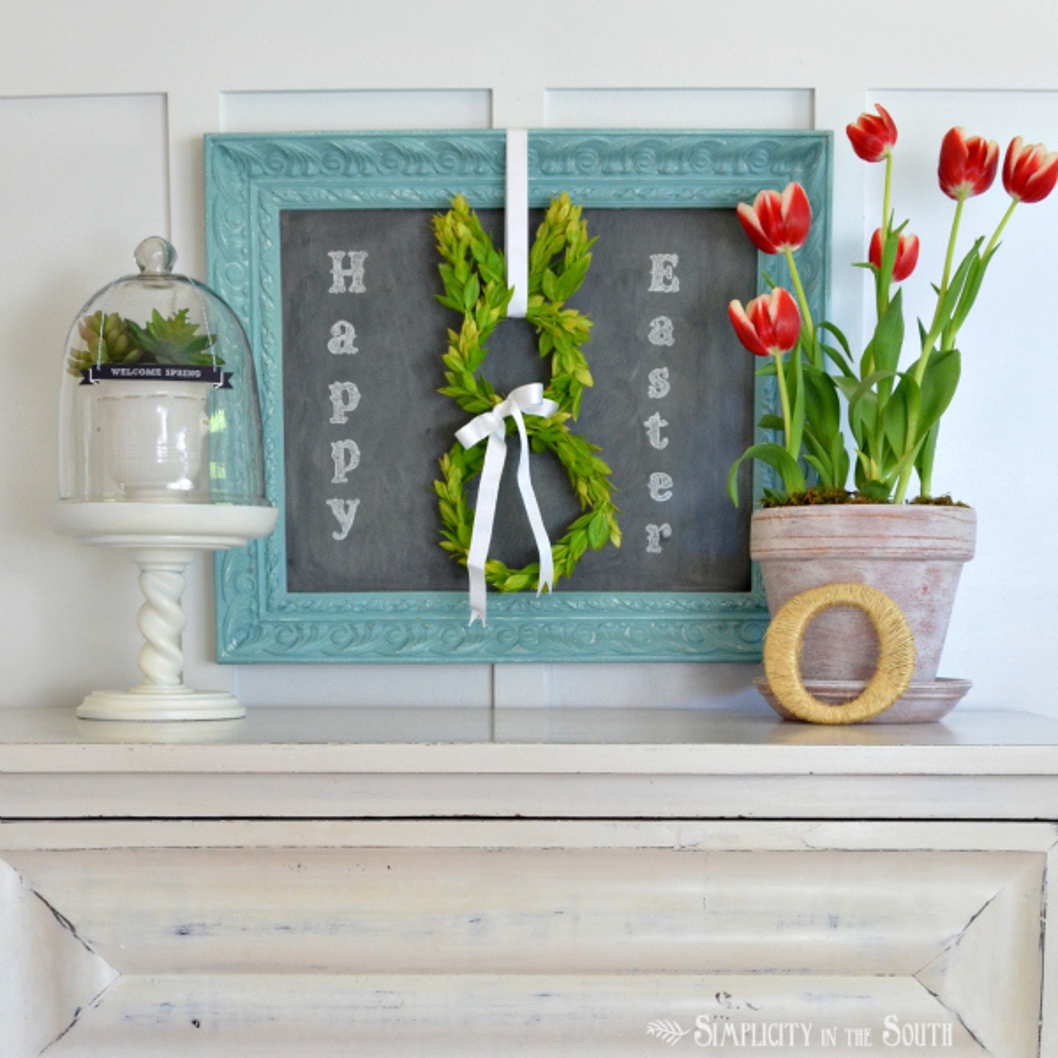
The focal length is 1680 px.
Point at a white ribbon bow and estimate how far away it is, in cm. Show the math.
Position in the image: (491, 485)
Endpoints: (484, 625), (512, 390)
Apparent size = √((512 - 484)² + (625 - 390)²) = 237 px
Physical size ≈ 22.4 cm
Distance from the camera = focal length × physical size / apparent size = 1680 × 22.4 / 237 = 158.8 cm
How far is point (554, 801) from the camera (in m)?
1.315
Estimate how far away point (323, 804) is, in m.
1.317
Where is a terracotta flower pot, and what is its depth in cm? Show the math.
Position in the image: (873, 561)
Endpoints: (753, 558), (954, 591)
Apparent size = √((954 - 753)² + (591 - 558)²) = 204 px
Physical size ≈ 17.9 cm
Distance from the camera = focal length × physical size / apparent size = 1680 × 17.9 / 204 = 147.4 cm
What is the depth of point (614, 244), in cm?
164.2
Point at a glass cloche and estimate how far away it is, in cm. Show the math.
Position in the image: (159, 395)
Endpoints: (145, 240), (170, 501)
Apparent size = √((170 - 145)² + (501 - 240)²) = 262 px
Physical size ≈ 23.8 cm
Distance from the camera = focal length × physical size / apparent size = 1680 × 23.8 / 262 = 152.6 cm
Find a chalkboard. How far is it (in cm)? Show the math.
Position in the image: (392, 418)
Endpoints: (270, 445), (820, 307)
Apparent size = √((820 - 270)² + (445 - 307)²) = 567 px
Physical size ≈ 55.5 cm
Distance from the camera = focal length × physical size / apparent size = 1680 × 55.5 / 567 = 164.4 cm
